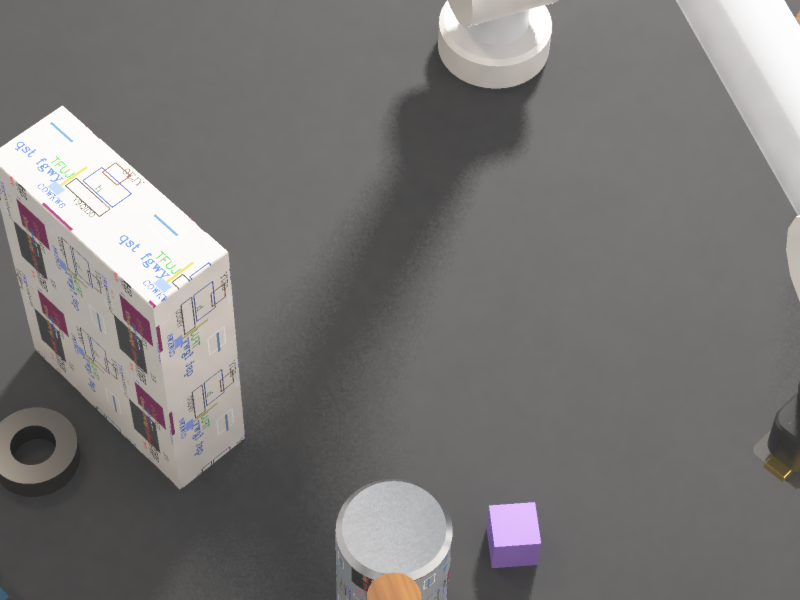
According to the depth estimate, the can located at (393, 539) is 1.24 m from the camera.
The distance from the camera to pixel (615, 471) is 1.39 m.
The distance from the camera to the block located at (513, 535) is 1.33 m.
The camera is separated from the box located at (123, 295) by 1.22 m.
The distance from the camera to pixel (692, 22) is 1.15 m.
